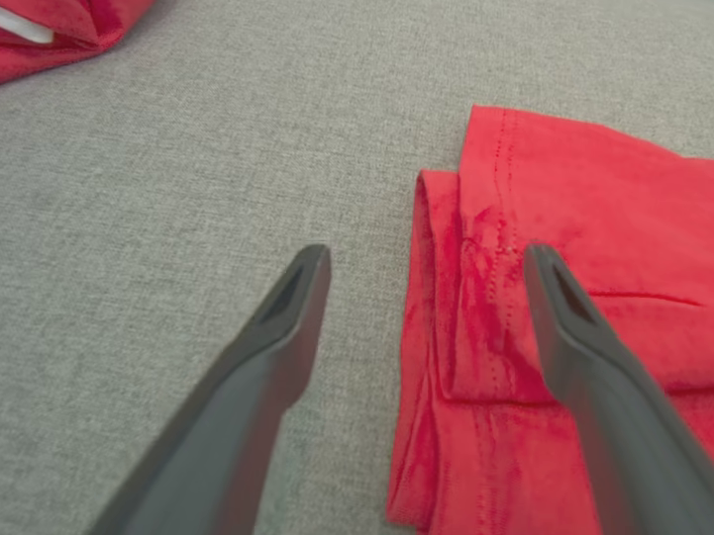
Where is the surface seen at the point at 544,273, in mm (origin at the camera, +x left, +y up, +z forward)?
(-37, -1, 92)

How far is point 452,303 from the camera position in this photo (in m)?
0.133

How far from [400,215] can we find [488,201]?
0.035m

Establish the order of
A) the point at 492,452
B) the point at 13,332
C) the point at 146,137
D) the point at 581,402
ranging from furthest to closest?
the point at 146,137 → the point at 13,332 → the point at 492,452 → the point at 581,402

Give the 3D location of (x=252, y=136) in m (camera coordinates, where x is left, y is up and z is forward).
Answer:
(0.039, 0.049, 0.184)

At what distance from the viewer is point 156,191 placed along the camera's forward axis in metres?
0.169

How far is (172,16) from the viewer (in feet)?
0.772

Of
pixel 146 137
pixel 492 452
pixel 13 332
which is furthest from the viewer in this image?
pixel 146 137

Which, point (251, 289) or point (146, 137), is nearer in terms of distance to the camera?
point (251, 289)

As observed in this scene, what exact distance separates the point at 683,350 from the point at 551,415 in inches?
1.51

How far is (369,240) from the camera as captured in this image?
0.159 m

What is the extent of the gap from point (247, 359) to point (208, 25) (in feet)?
0.685

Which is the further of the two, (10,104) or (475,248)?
(10,104)

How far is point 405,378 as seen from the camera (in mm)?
134

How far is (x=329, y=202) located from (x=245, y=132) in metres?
0.048

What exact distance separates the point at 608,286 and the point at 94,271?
0.150 meters

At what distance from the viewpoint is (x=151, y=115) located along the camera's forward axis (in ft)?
0.624

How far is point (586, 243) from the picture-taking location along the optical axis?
5.44 inches

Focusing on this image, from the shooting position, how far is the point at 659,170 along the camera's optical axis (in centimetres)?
16.6

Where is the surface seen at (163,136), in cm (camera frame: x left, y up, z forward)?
(7.1, 4.9, 18.4)

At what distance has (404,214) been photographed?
0.165 meters

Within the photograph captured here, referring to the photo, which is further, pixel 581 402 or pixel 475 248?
pixel 475 248

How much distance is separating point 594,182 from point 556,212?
2.9 cm
